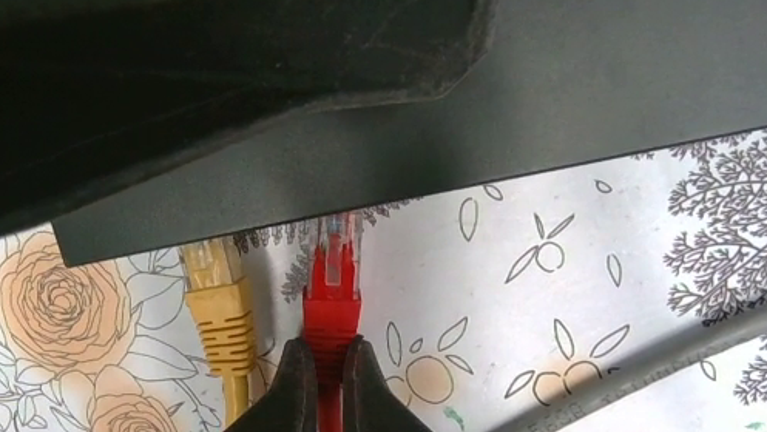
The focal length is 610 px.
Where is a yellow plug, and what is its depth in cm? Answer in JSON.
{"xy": [218, 300], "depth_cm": 13.7}
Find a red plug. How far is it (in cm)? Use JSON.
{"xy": [331, 301], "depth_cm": 13.8}
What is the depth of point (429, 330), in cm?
14.9
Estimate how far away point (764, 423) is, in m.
0.142
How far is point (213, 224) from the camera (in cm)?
12.5
